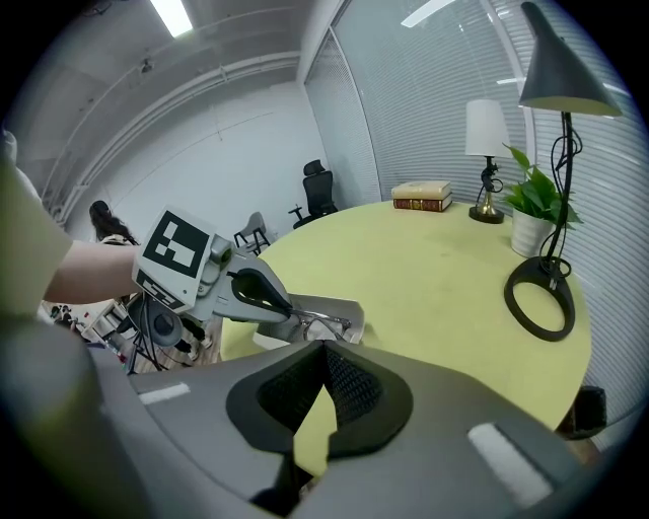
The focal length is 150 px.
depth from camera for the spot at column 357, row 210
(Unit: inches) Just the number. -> 31.3
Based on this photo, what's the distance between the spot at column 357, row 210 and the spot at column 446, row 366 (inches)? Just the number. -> 30.4
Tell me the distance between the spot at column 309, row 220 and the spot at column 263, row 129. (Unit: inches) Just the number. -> 61.2
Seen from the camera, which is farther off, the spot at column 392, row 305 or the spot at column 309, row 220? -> spot at column 309, row 220
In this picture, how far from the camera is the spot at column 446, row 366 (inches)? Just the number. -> 5.1
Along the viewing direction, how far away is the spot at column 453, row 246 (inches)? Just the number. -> 12.2
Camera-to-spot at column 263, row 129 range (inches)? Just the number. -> 68.5
